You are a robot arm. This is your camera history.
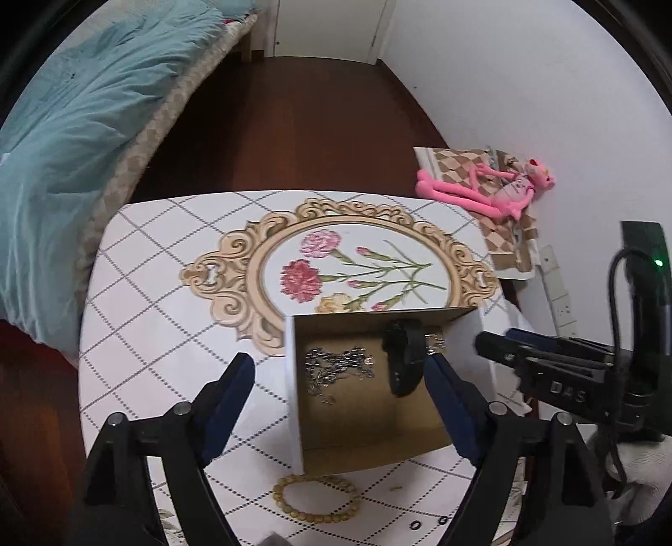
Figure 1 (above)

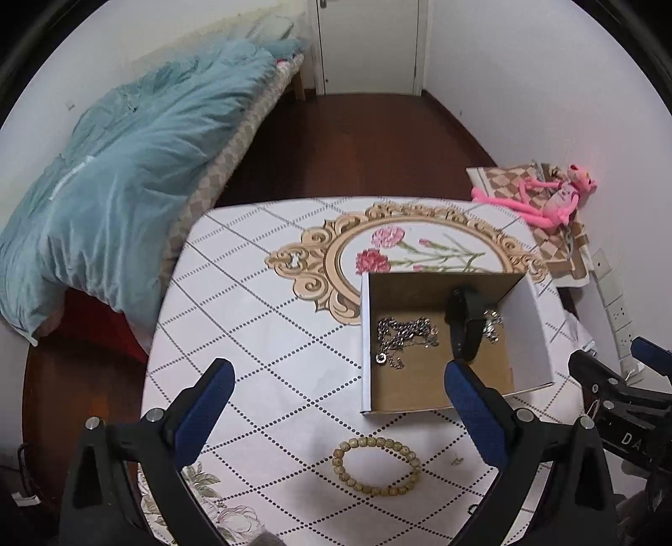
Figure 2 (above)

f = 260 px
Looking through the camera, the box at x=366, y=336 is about 197 millimetres away.
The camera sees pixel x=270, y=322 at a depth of 283 millimetres.
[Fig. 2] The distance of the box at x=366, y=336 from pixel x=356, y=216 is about 216 millimetres.
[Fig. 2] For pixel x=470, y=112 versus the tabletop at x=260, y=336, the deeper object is pixel x=470, y=112.
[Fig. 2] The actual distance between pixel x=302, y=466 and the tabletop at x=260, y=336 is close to 148 millimetres.
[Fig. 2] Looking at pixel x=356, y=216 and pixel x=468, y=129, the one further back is pixel x=468, y=129.
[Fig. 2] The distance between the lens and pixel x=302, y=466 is 203 millimetres.
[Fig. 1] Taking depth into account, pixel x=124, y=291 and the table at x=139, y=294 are 24 millimetres apart.
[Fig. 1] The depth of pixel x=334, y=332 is 240 millimetres.
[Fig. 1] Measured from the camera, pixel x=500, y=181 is 715 millimetres away.
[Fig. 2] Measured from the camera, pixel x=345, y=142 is 1303 millimetres away.
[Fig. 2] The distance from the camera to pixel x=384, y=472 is 196 millimetres.
